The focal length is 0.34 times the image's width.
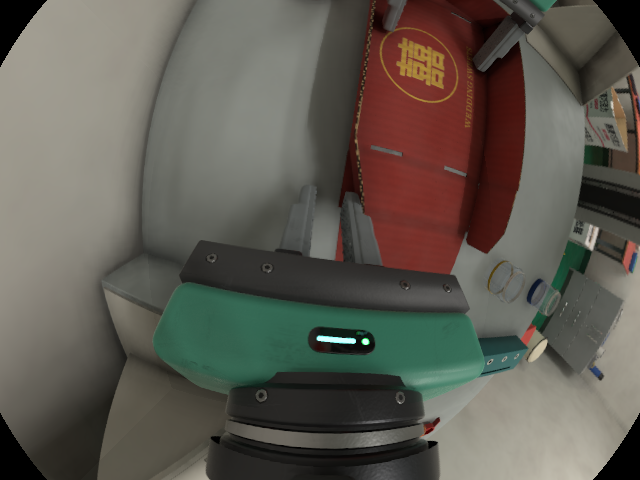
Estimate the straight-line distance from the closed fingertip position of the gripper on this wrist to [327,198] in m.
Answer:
0.026

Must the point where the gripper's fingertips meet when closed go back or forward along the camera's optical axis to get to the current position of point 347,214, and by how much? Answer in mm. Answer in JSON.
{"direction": "back", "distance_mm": 25}

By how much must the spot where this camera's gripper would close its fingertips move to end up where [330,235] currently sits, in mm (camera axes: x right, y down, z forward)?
(3, 26, 36)

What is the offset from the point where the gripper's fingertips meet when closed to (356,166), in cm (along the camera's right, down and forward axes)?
(1.8, -1.9, -2.4)

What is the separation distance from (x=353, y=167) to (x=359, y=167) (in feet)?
0.100

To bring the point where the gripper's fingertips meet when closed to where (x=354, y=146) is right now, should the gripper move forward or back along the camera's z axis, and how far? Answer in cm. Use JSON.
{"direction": "back", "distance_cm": 3.1}

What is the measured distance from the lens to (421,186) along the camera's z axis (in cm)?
18.3

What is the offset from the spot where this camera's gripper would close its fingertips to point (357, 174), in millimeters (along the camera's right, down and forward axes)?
(18, -14, -22)

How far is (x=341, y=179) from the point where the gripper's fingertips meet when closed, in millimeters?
32

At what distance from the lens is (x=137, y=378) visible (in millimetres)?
131

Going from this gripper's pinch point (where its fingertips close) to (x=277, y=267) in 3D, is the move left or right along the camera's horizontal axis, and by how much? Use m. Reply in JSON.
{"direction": "left", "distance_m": 0.021}

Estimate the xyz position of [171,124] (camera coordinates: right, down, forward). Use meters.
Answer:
(-0.146, -0.113, 0.159)

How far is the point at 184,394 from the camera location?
0.142 m

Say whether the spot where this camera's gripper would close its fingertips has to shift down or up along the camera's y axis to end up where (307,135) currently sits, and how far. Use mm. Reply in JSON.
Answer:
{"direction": "up", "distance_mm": 58}

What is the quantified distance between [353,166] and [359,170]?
0.030 meters

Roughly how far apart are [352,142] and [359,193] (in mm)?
36

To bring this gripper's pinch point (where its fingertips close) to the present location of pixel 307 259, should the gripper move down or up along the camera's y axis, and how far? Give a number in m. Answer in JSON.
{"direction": "down", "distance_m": 0.037}

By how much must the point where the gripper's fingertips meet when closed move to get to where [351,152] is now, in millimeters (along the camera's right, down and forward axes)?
(18, -37, -4)

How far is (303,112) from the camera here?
0.164m

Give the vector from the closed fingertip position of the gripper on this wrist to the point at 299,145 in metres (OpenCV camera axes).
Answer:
(-0.024, -0.050, 0.011)
